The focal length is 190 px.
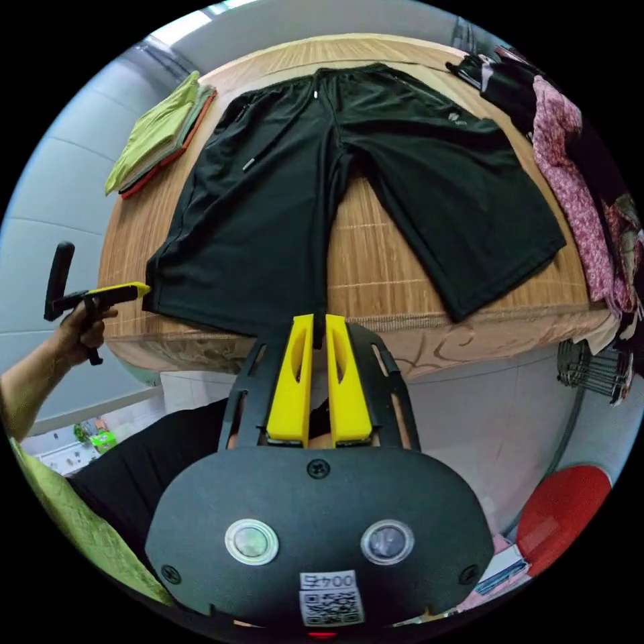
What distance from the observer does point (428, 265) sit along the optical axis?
0.161m

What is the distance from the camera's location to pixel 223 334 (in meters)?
0.196

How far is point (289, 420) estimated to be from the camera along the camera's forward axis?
6.3 centimetres

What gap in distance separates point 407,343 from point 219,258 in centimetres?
23.7

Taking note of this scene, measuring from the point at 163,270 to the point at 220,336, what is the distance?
143 millimetres

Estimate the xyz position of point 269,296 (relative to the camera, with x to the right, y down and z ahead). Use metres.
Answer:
(-0.055, -0.031, 0.186)

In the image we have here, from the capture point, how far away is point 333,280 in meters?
0.179

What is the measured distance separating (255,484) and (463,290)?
21.3cm

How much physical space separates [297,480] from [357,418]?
0.103 feet

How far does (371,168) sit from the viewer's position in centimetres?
16.9

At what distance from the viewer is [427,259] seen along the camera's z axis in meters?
0.161

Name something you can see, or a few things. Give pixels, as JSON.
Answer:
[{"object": "shorts", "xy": [416, 174]}]

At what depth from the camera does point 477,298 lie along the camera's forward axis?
5.92 inches

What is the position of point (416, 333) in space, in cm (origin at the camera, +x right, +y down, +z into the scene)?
(9.9, 0.6, 18.2)

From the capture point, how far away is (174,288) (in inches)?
8.07
